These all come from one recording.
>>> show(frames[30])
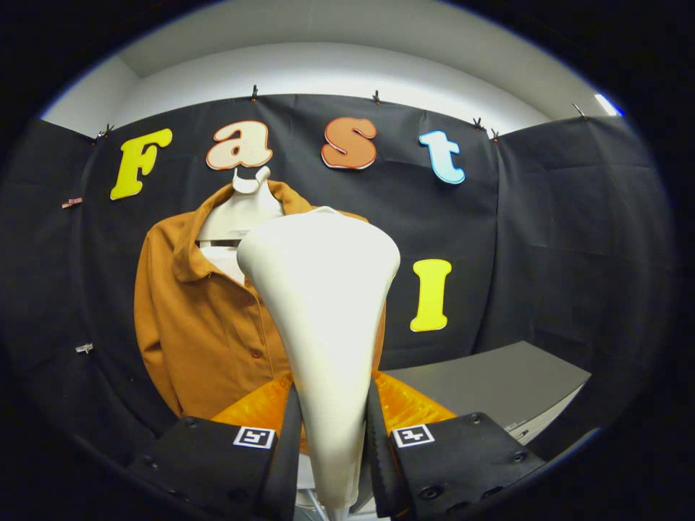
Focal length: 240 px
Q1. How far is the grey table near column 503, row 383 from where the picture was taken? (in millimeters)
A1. Approximately 373 mm.

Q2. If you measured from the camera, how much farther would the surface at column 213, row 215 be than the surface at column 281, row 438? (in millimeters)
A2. Approximately 252 mm.

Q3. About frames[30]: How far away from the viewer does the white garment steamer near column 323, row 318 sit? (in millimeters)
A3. Approximately 103 mm.

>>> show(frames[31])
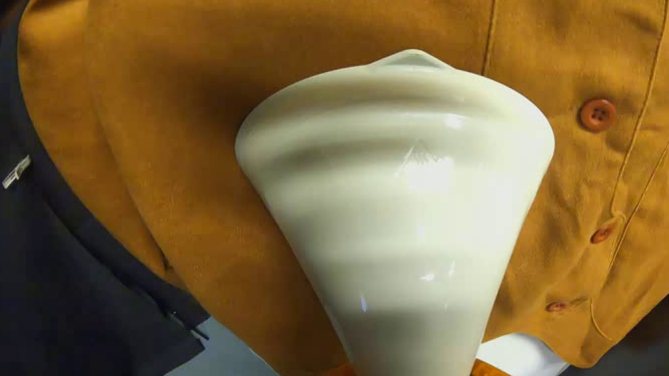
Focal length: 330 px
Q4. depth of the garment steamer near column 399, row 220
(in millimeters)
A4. Approximately 80 mm.

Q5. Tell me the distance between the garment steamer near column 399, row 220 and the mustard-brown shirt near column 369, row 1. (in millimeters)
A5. Approximately 68 mm.

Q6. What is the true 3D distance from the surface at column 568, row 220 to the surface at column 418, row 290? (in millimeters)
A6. Approximately 88 mm.

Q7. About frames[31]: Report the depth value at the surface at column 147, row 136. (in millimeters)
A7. Approximately 105 mm.

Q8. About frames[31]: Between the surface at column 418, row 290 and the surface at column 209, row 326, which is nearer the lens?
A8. The surface at column 418, row 290.

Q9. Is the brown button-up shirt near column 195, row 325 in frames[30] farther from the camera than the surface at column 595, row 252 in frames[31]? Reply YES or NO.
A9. YES.

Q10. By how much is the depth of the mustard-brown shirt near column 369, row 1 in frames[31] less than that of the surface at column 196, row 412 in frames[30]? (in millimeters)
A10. 206 mm.

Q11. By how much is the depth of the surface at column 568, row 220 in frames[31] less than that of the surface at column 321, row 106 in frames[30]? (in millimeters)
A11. 606 mm.

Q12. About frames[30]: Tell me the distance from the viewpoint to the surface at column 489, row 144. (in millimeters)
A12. Approximately 930 mm.

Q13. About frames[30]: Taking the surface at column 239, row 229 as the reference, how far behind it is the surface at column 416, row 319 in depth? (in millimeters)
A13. Approximately 550 mm.

